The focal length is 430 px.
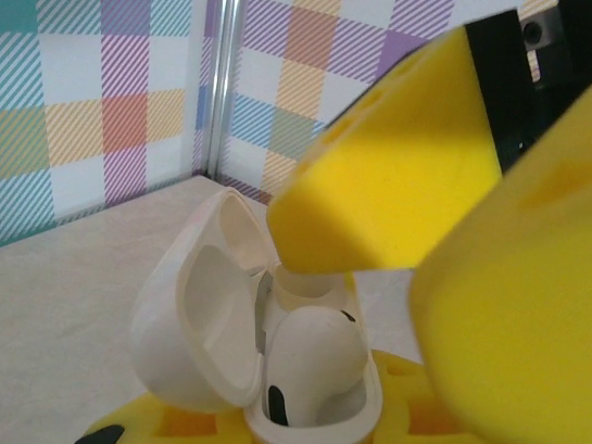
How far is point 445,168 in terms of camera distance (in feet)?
0.293

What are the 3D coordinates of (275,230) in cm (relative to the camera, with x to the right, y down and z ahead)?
(-0.4, 0.2, 8.0)

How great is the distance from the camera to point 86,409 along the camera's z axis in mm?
381

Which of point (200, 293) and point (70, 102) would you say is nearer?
point (200, 293)

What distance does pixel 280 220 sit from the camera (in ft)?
0.262

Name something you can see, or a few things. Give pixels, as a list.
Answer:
- white charging case [194, 324]

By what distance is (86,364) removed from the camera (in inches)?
16.64

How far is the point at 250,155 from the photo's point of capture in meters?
0.870

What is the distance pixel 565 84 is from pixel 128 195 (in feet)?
2.424

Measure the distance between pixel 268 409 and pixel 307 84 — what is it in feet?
2.461

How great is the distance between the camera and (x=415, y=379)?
0.070 meters

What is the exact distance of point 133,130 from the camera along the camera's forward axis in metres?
0.701

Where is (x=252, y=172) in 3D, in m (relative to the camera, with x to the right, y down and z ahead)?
(-0.089, -0.103, 0.883)

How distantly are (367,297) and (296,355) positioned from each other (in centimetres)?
56.3

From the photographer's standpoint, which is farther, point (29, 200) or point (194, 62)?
point (194, 62)

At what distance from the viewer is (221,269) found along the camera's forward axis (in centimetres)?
7.5

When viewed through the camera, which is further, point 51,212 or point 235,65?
point 235,65

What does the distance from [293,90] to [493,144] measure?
72.0cm
